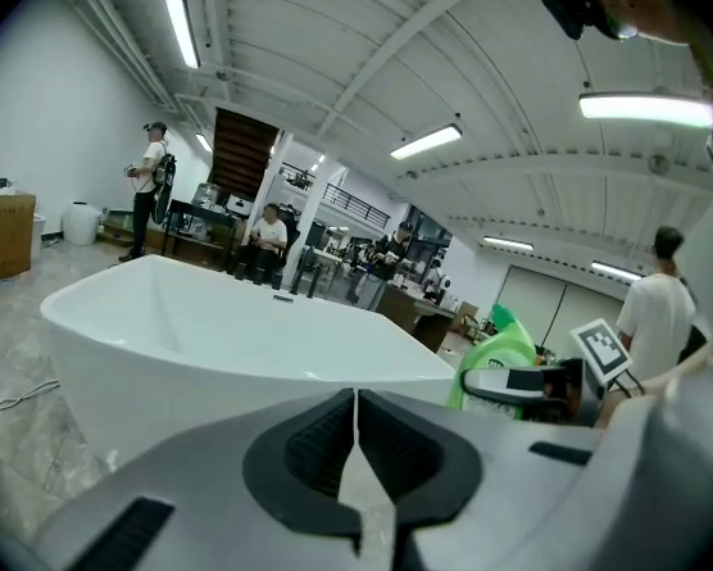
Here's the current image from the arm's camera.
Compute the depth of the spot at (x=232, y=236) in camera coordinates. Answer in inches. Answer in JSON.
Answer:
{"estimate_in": 112.3}
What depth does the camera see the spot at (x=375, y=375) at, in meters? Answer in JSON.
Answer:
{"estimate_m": 0.566}
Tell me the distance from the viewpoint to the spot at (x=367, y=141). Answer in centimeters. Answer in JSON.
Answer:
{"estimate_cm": 307.6}
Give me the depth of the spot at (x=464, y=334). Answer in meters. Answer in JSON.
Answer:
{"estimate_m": 5.151}
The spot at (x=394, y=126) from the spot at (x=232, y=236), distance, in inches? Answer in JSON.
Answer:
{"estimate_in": 120.6}
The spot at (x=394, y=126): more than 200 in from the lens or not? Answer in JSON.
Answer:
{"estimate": false}
